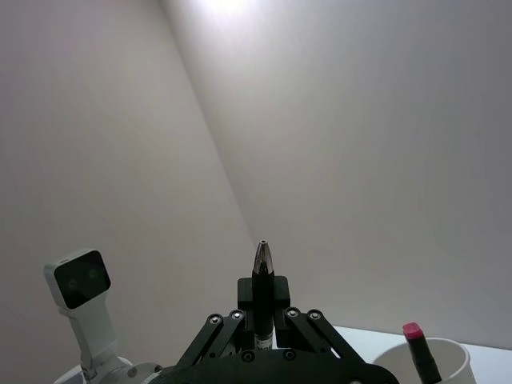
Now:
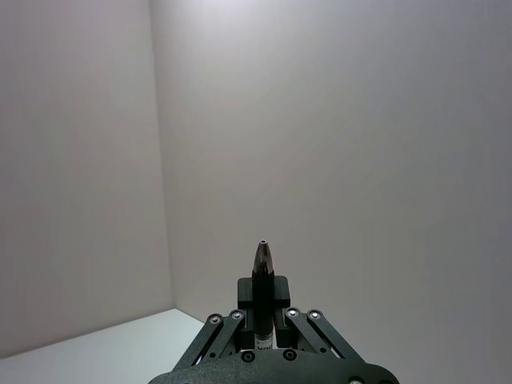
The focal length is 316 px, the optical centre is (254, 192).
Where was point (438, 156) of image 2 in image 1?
[474, 84]
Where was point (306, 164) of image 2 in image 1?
[357, 141]
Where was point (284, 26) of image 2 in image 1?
[298, 35]
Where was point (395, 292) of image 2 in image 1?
[482, 224]
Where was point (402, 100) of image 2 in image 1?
[422, 50]
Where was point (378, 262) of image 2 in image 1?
[454, 202]
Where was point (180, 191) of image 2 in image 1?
[255, 210]
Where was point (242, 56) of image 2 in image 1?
[271, 74]
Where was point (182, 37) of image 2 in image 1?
[216, 80]
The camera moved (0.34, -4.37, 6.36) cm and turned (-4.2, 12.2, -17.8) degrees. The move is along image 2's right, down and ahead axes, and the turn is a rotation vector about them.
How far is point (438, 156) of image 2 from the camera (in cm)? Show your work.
In image 1: (474, 84)
Lens distortion: small
With the camera's turn undone = (474, 84) rotated by (4.2, -12.2, 17.8) degrees = (412, 129)
Shift in y = 129 − 156 = -27 px
Pixels from centre = 129 − 192 = -63 px
Depth = (focal length × move down − pixels from centre × move ahead) / shift = (316 × (-4.37) − (-63) × 6.36) / (-27) = (-1380.92 − (-400.68)) / (-27) = -980.24 / (-27) = 36.3 cm
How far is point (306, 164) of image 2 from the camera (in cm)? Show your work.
In image 1: (357, 141)
Lens distortion: small
With the camera's turn undone = (357, 141) rotated by (4.2, -12.2, 17.8) degrees = (302, 143)
Shift in y = 143 − 164 = -21 px
Pixels from centre = 143 − 192 = -49 px
Depth = (focal length × move down − pixels from centre × move ahead) / shift = (316 × (-4.37) − (-49) × 6.36) / (-21) = (-1380.92 − (-311.64)) / (-21) = -1069.28 / (-21) = 50.9 cm
